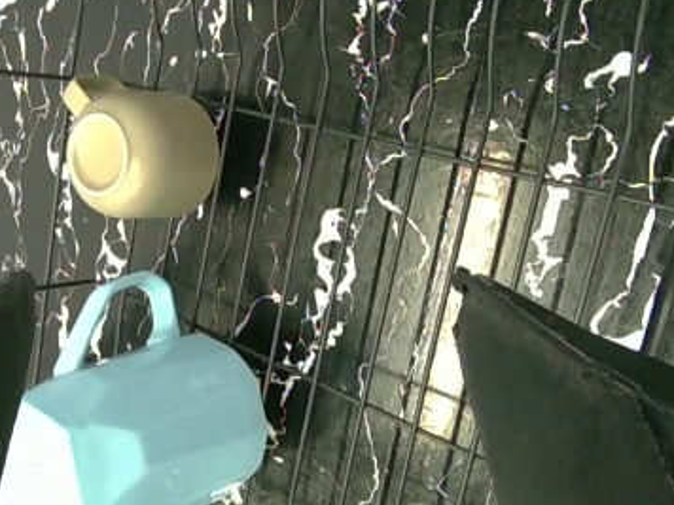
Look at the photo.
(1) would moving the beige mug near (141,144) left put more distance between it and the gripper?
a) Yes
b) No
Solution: a)
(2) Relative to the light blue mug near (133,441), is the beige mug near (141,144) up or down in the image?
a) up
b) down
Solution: a)
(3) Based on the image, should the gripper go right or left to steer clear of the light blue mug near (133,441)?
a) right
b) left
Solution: a)
